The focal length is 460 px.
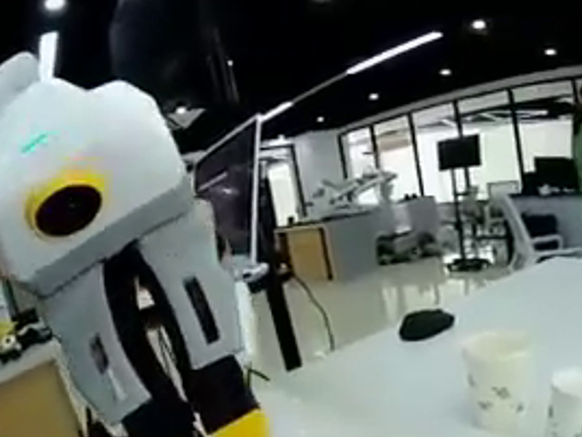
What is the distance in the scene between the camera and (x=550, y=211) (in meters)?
3.919

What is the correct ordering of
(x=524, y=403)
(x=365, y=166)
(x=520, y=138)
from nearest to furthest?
1. (x=524, y=403)
2. (x=520, y=138)
3. (x=365, y=166)

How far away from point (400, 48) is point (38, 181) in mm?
4890

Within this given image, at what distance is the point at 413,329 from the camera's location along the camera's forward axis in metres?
0.691

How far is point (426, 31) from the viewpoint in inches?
167.24

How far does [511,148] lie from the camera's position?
17.618 ft

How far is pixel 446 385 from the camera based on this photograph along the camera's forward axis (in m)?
0.494

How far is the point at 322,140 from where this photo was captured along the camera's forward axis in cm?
614.5

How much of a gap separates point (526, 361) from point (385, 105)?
5.997 metres

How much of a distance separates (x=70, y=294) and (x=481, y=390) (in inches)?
14.15

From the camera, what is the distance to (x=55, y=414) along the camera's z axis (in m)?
1.604

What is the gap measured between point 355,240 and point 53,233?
17.184ft

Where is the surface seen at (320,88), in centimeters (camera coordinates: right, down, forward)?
(28.1, -158.7, 536.5)

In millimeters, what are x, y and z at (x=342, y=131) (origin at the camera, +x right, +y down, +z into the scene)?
(642, -1209, 6204)

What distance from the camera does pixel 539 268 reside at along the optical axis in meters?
1.030

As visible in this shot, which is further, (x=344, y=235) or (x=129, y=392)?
(x=344, y=235)

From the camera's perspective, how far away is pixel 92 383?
16.1 cm

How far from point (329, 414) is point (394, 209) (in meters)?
5.179

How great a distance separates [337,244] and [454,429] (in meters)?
4.844

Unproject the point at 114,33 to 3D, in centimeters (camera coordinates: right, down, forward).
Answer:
(-46.7, -51.2, 107.0)

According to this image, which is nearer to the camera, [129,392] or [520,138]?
[129,392]

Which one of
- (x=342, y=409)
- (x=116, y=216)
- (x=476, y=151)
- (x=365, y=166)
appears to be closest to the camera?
(x=116, y=216)

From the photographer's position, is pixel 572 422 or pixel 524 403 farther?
pixel 524 403
